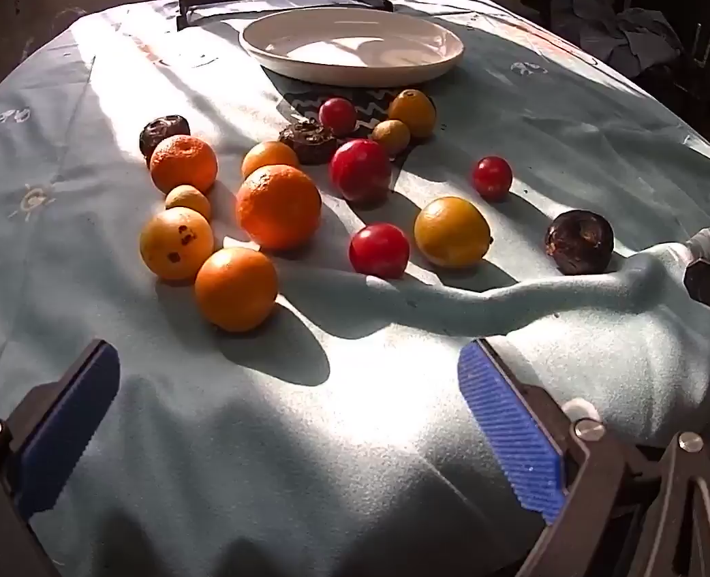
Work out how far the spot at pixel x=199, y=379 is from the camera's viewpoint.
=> 7 in or so.
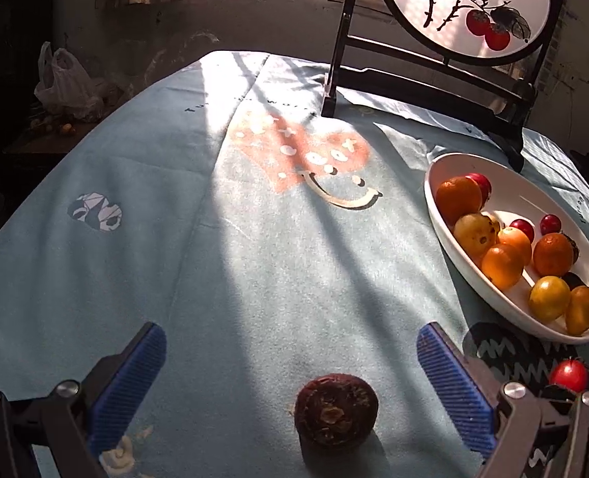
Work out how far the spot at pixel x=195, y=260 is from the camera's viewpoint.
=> 8 in or so.
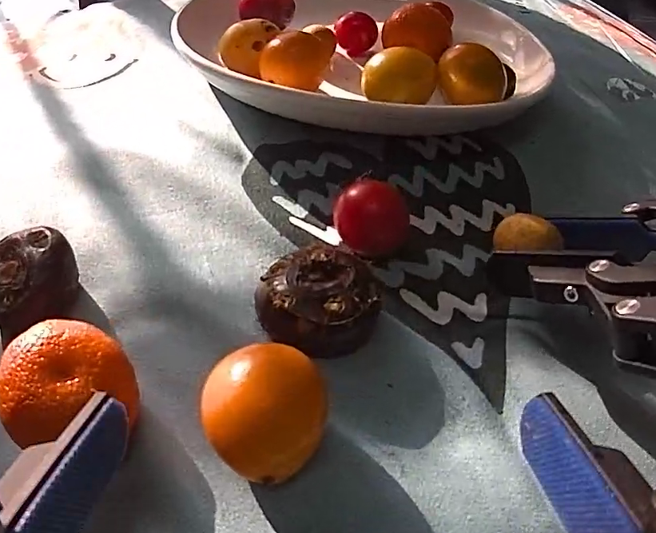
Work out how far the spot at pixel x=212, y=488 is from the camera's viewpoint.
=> 5 in or so.
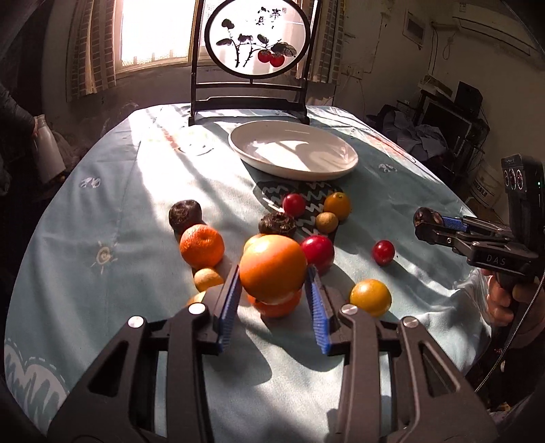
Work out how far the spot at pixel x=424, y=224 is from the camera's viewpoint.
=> 7 in or so.
